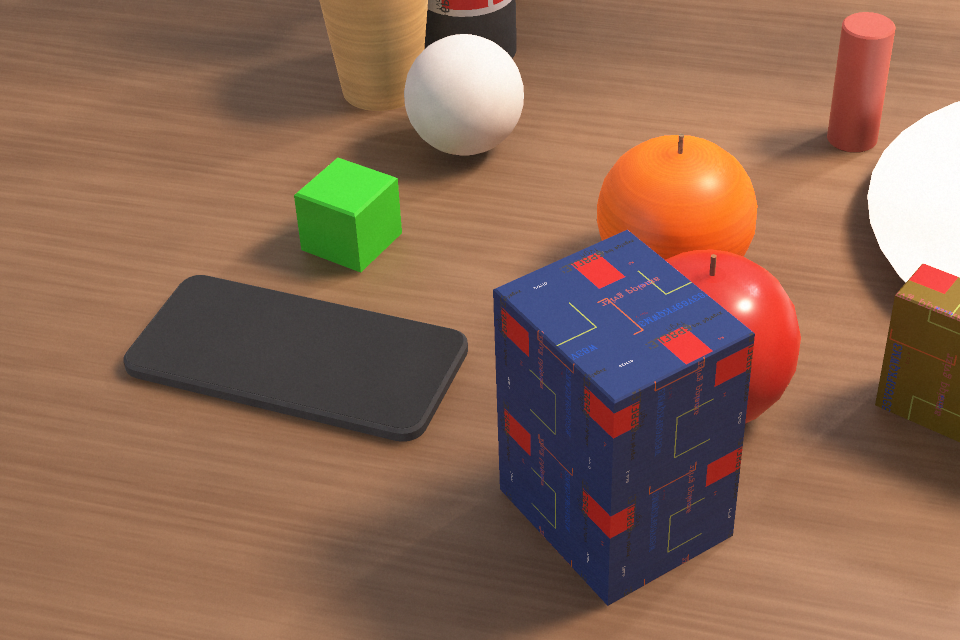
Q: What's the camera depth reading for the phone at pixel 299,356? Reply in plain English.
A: Maybe 75.3cm.
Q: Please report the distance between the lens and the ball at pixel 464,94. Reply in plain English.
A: 84.2cm, roughly.
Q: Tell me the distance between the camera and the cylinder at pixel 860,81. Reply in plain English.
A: It's roughly 84.8cm from the lens.
